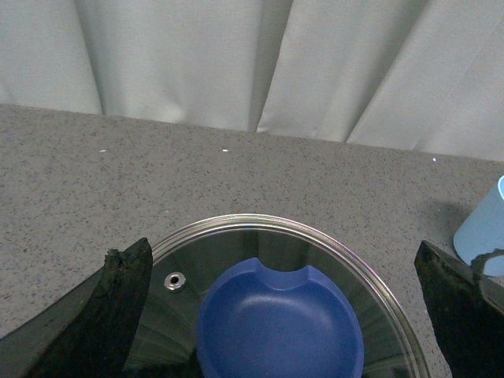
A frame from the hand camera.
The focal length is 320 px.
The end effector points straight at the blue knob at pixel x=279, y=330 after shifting zero centimetres left and three centimetres down.
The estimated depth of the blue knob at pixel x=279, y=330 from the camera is eleven centimetres.
